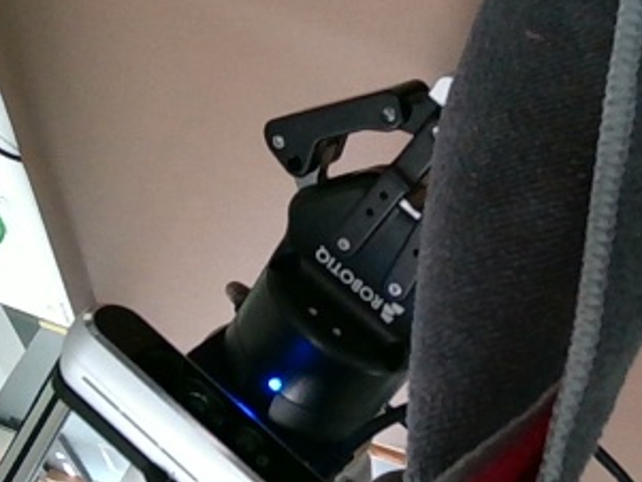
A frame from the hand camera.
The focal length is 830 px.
How far does the camera sit from the point at (274, 197), in meters? Roughly is fine. Reply in plain English. 0.81 m or so.
Estimate depth: the point at (344, 274). (in meters) Roughly is fine. Reply in plain English. That's 0.34 m.
Figure out whether the point at (314, 402) or the point at (43, 222) is nearer the camera. Reply in plain English. That would be the point at (314, 402).
In this picture, how far from the camera is the point at (13, 165), in meters? Roughly is fine. Reply in plain English. Approximately 0.93 m.
Range to the point at (638, 71), in meters? Roughly is fine. Reply in plain English. That's 0.17 m.
Please give distance of the point at (344, 274) from the point at (43, 222). (in meters) Roughly is fine. Reply in plain English. Straight line: 0.76 m.
Camera distance of the point at (363, 56), in meters? Roughly is fine. Reply in plain English. Roughly 0.62 m.
The point at (13, 165) and the point at (314, 402): distance, in meters? Roughly is fine. Reply in plain English. I'd say 0.70 m.
